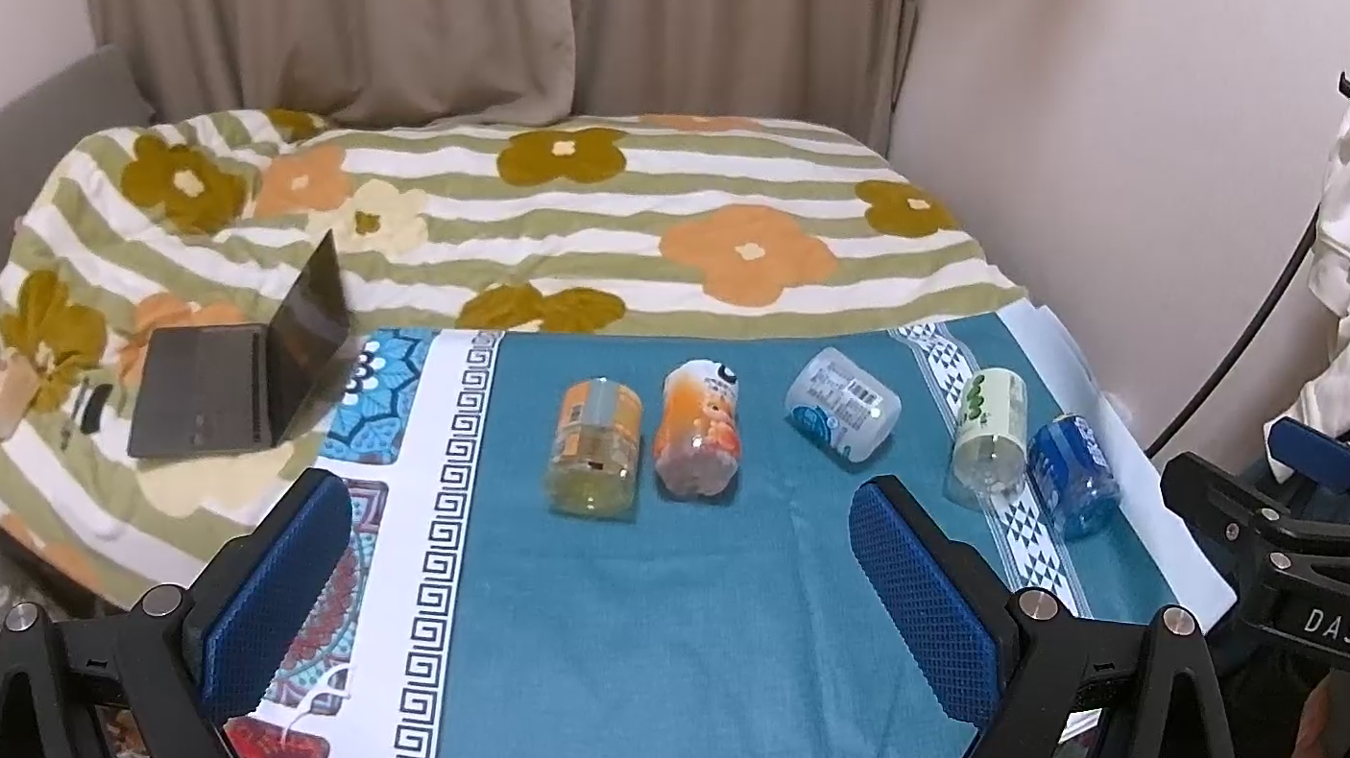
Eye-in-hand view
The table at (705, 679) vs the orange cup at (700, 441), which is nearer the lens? the table
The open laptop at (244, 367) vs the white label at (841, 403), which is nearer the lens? the white label
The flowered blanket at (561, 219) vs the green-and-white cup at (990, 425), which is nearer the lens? the green-and-white cup
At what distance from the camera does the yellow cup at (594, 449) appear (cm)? 37.0 cm
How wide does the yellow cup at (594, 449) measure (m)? 0.058 m
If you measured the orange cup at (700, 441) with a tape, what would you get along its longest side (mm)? 102 mm
